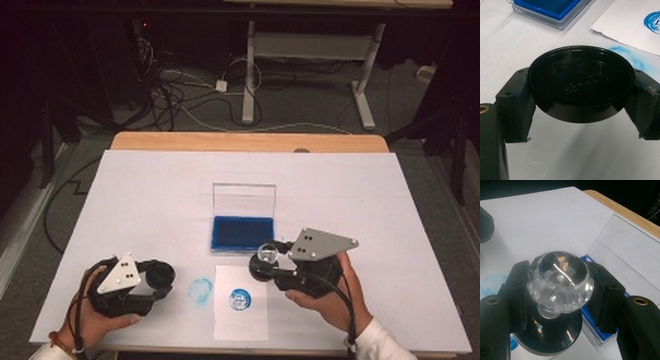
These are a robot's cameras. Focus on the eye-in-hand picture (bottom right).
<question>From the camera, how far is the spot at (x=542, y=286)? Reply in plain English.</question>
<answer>About 0.081 m.</answer>
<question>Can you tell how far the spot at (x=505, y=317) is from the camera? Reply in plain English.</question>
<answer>The depth is 0.058 m.</answer>
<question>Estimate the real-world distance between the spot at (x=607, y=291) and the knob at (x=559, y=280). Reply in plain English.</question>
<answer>Somewhere around 0.023 m.</answer>
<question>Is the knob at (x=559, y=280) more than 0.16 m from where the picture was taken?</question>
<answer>no</answer>
